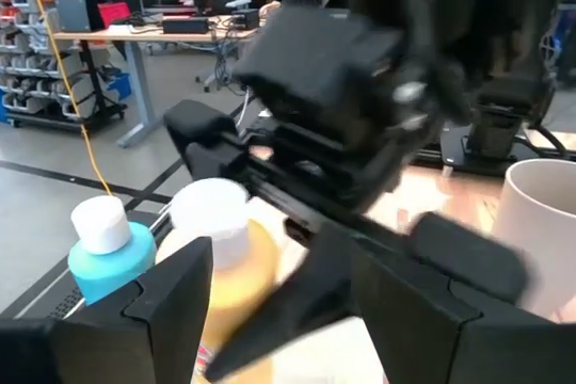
The white cap at column 97, row 214 stays put; to reach it, must the yellow paint bottle at column 209, row 207 move farther from the camera or closer to it?
Farther.
what move in the camera's directions, left/right, up/down and forward/back, gets the white cap at column 97, row 214 to where the blue bottle at column 112, row 254 is?
Right: 0.2 in, then down: 0.9 in, then forward: 0.3 in.
Seen in this image, does the yellow paint bottle at column 209, row 207 lie right or left of the gripper?
Left.
